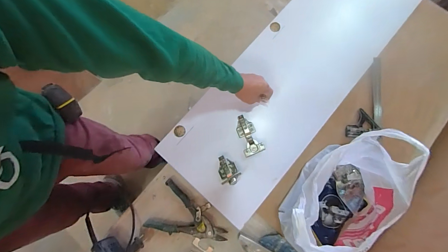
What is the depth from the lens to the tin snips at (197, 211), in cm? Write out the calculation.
Edges: (142, 225), (226, 240)
Real size across the line of sight ≈ 24.8 cm
Size in the image = √((226 − 142)² + (240 − 225)²) = 85 px
Focal length ≈ 240 px
Distance = focal length × real size / size in the image = 240 × 24.8 / 85 = 70.0 cm
